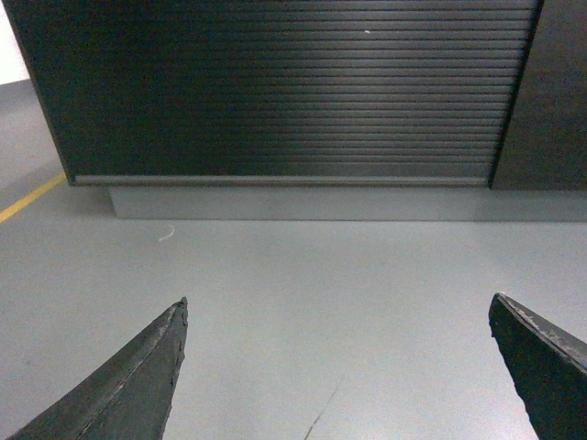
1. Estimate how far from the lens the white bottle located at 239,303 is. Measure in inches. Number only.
not in frame
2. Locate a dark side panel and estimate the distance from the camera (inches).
555,92, 39 inches
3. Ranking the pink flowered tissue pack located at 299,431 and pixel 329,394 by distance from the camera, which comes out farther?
not in frame
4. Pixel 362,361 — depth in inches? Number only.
31
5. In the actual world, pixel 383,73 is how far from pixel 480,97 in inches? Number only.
11
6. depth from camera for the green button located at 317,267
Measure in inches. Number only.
no green button visible
